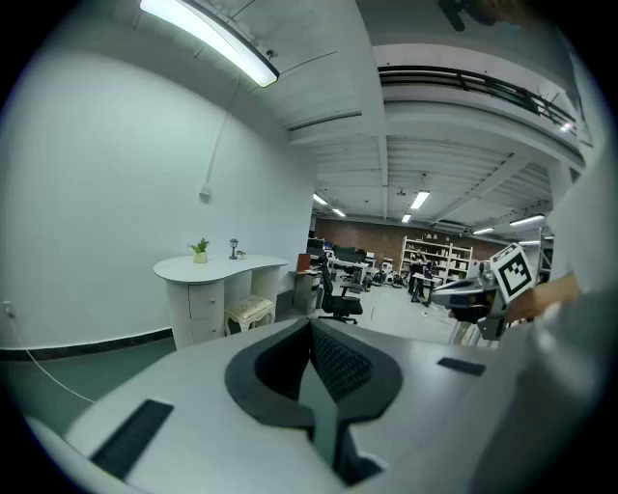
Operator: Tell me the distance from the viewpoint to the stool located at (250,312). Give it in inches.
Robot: 40.9 in
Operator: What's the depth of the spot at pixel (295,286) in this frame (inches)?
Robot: 104.5 in
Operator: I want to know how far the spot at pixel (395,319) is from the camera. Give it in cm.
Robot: 252.2 cm
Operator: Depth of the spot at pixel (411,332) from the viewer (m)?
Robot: 2.052 m
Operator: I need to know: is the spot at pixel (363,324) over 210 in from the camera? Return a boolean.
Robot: false
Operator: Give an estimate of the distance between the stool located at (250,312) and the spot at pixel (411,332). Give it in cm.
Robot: 269.5 cm
